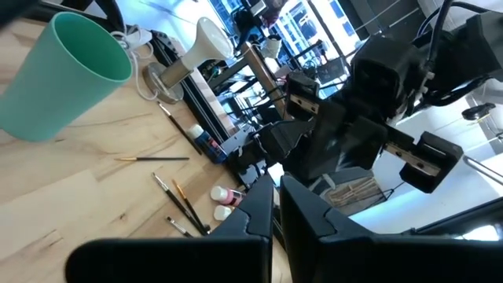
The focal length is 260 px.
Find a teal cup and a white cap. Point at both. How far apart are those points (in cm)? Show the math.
Teal cup: pixel (75, 67), depth ≈ 21.7 cm
White cap: pixel (196, 130), depth ≈ 54.2 cm
Gap across the image ≈ 5.0 cm
Depth gap = 54.2 - 21.7 = 32.5 cm
Distance = sqrt(gap across the image^2 + depth gap^2) = sqrt(5.0^2 + 32.5^2) = 32.9 cm
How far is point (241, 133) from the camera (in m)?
0.741
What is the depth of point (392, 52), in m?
0.223
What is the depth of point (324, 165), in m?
0.240
